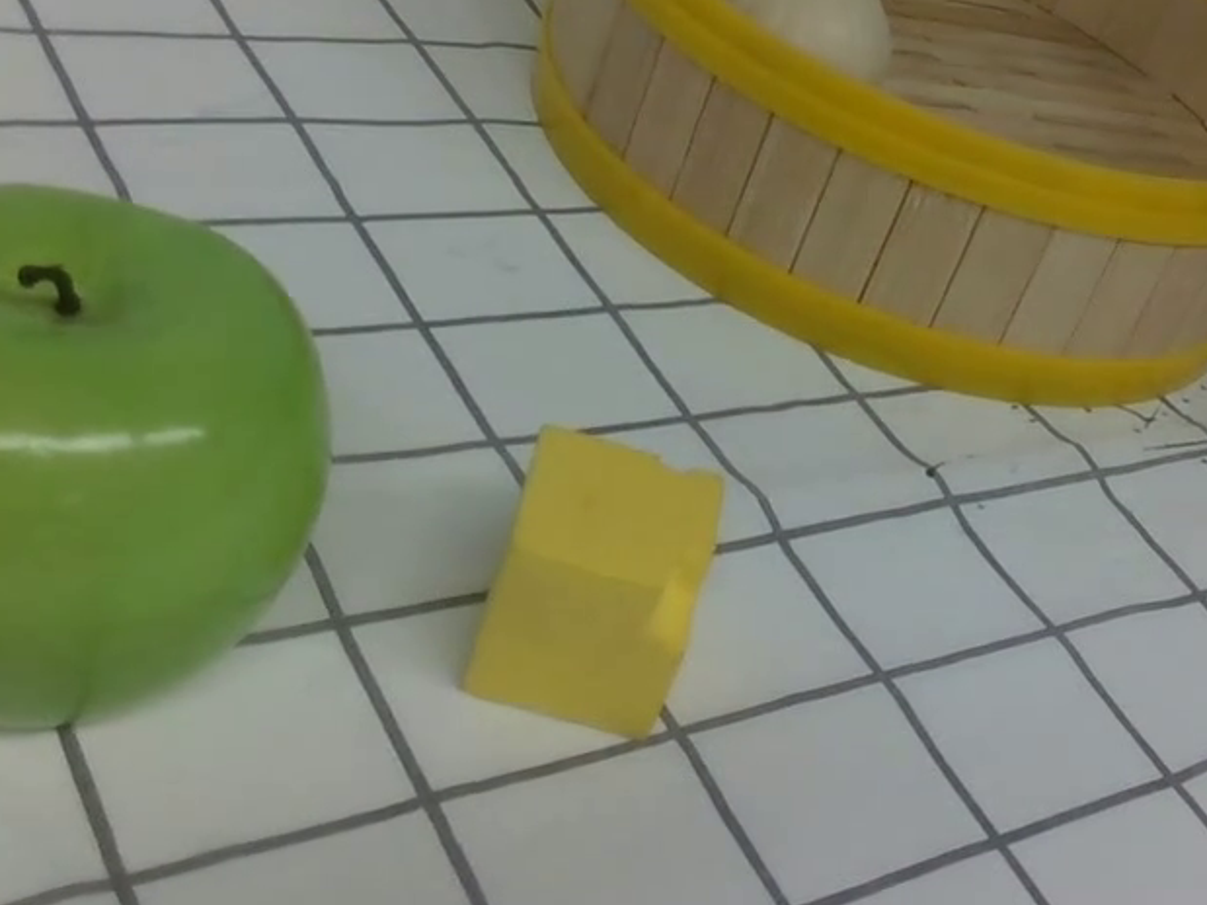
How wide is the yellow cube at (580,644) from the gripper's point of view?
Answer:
3.3 cm
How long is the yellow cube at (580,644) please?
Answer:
4.8 cm
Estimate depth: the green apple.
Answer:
23.5 cm
